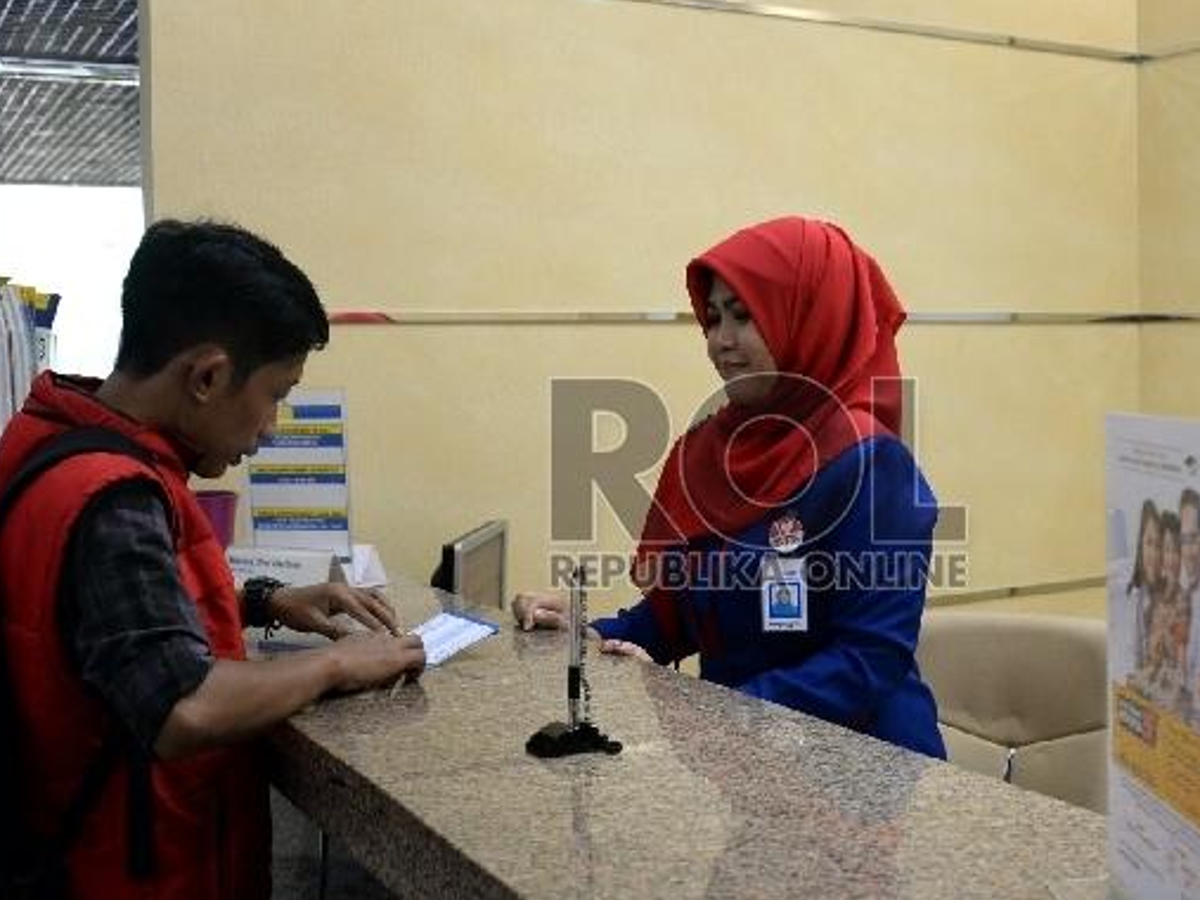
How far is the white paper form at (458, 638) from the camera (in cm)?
225.4
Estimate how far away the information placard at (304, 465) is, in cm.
252.0
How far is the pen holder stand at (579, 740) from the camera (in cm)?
167.0
